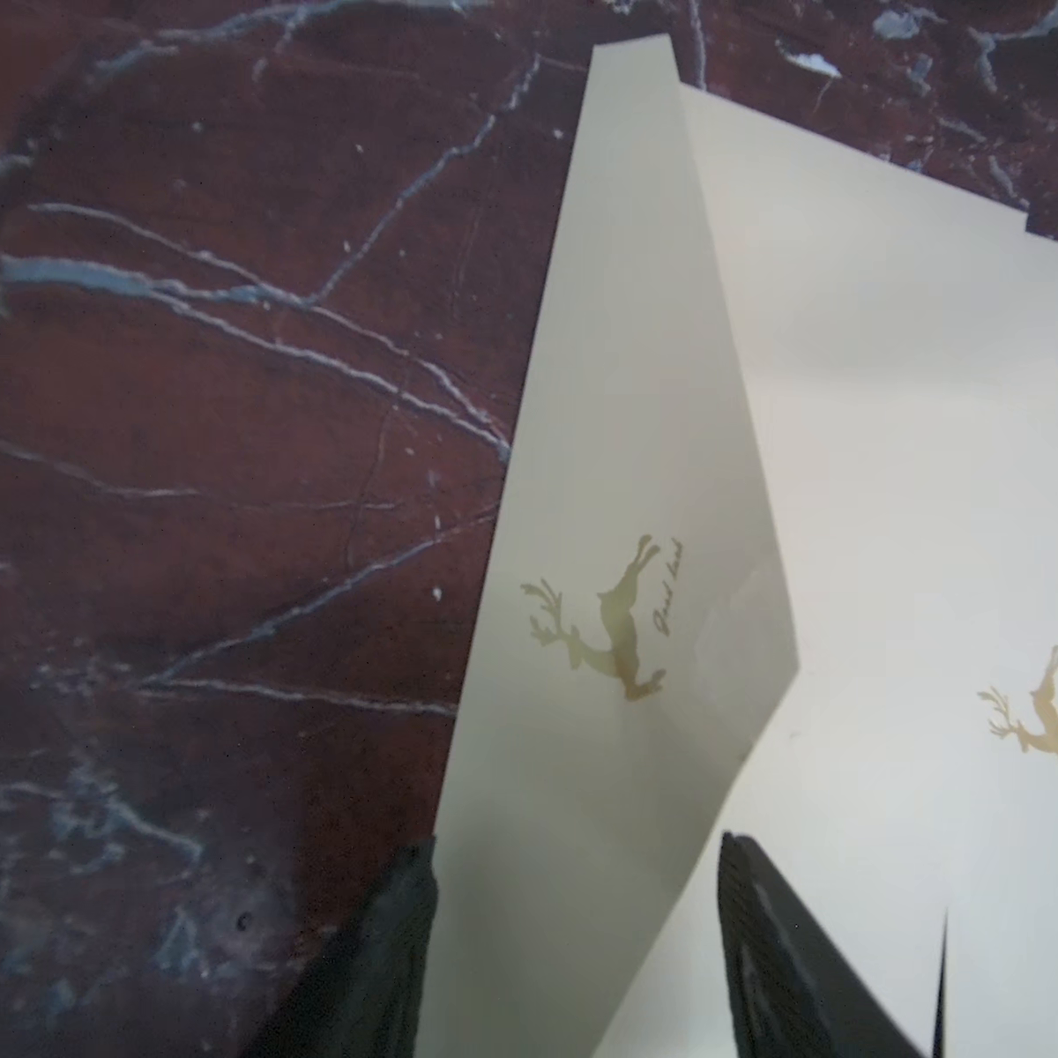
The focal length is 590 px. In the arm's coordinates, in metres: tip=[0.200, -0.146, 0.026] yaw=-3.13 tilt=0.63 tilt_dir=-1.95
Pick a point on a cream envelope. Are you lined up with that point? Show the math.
Cream envelope: at (1010, 512)
Going straight down, the gripper lands at: (553, 828)
Gap right in the image ≈ 0.112 m
Gap up in the image ≈ 0.059 m
Image right, in the arm's axes = (cos(yaw), sin(yaw)) = (cos(-3.13), sin(-3.13)) = (-1.000, -0.012)
Image up, in the arm's axes = (-sin(yaw), cos(yaw)) = (0.012, -1.000)
Move = gap right × image right + gap up × image up = 0.112 × (-1.000, -0.012) + 0.059 × (0.012, -1.000) = (-0.111, -0.060) m
Target = tip + move = (0.200, -0.146) + (-0.111, -0.060) = (0.089, -0.206) m
Length of the move = √((-0.111)² + (-0.060)²) = 0.126 m
Lined up (within 0.02 m)? 0.126 ≥ 0.02, so no
